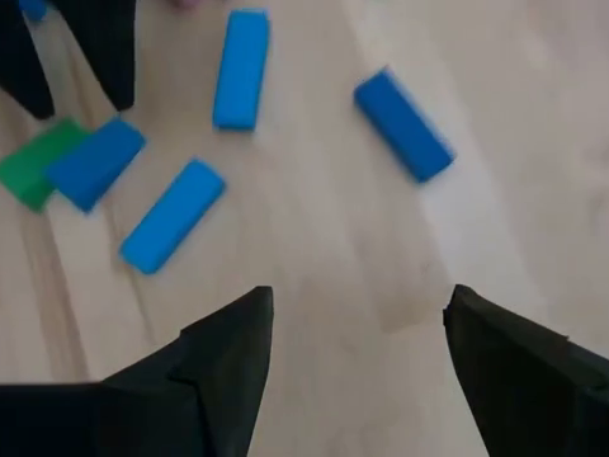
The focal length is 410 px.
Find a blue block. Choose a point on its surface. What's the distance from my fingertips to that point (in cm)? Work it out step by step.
Where the fingertips would meet: at (364, 301), depth ≈ 10.9 cm
Blue block: at (423, 152), depth ≈ 24.5 cm
Forward = object depth − fingertip depth = 24.5 − 10.9 = 13.6 cm
Right of the fingertips ≈ 4.8 cm
Down from the fingertips ≈ -6.5 cm
Distance = √(forward² + right² + down²) = √(13.6² + 4.8² + (-6.5)²) = 15.8 cm
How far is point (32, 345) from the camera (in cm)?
26.8
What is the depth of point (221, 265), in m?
0.26
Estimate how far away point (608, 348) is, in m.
0.24
